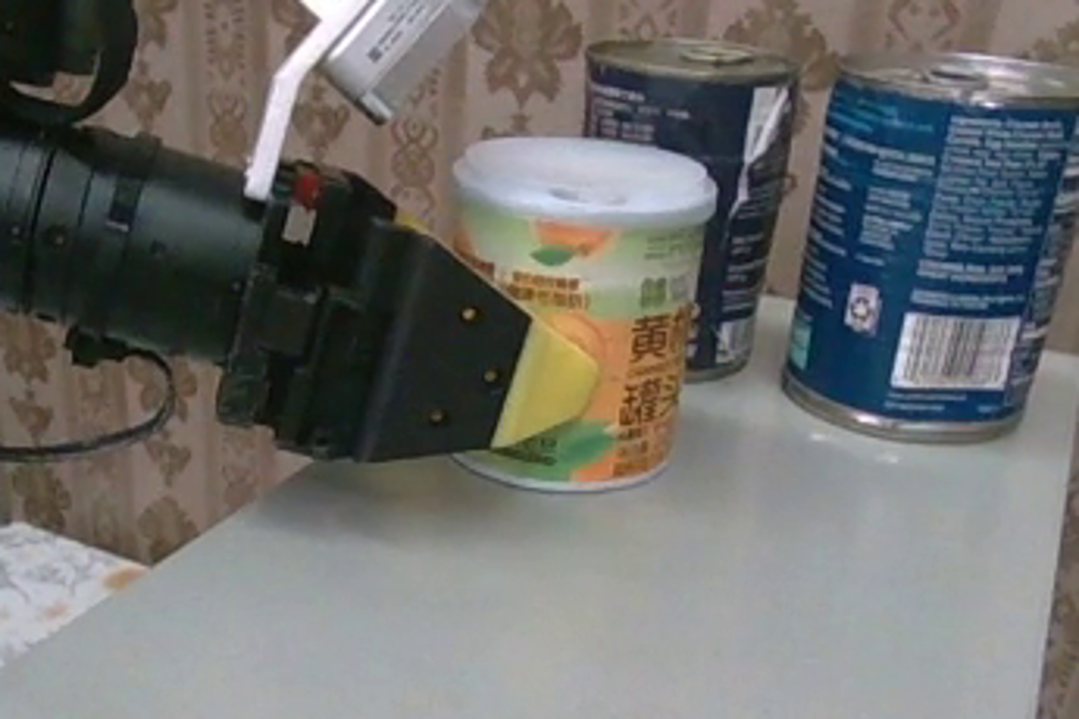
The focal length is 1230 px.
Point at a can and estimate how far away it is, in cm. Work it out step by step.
Position in the image: (958, 154)
Opposite edges: (885, 437), (980, 58)
Size in the image = sqrt((980 - 885)^2 + (437 - 58)^2) = 391 px
True size ≈ 12.3 cm
Depth = focal length * true size / size in the image = 1230 * 12.3 / 391 = 38.7 cm
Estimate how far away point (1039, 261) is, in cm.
37.9
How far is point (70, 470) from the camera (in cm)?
101.7
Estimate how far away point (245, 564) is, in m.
0.316
